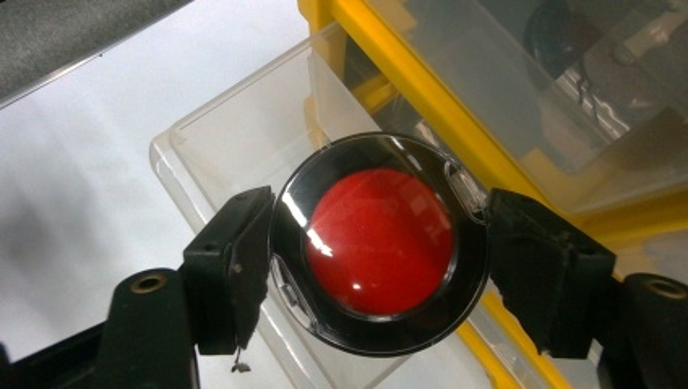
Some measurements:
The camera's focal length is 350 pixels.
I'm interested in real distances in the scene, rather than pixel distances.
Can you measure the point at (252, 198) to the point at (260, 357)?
roughly 25.1 cm
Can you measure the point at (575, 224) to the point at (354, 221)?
roughly 7.3 cm
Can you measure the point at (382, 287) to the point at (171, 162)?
roughly 9.6 cm
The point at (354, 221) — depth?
roughly 8.2 cm
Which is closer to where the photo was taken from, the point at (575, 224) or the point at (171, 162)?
the point at (575, 224)
